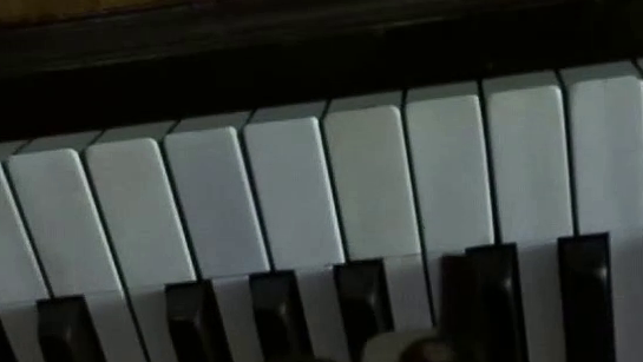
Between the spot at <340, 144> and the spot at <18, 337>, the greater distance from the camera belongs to the spot at <18, 337>.
